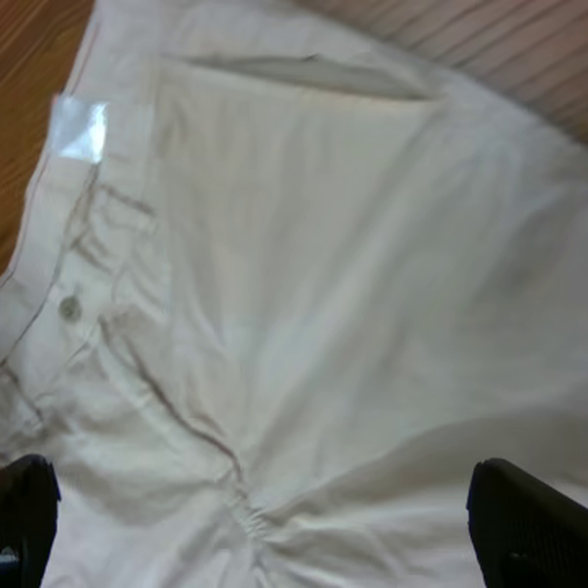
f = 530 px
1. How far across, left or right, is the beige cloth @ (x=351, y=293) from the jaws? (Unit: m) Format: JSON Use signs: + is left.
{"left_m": -0.050}
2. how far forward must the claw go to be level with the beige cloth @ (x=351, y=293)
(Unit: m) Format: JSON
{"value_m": 0.203}
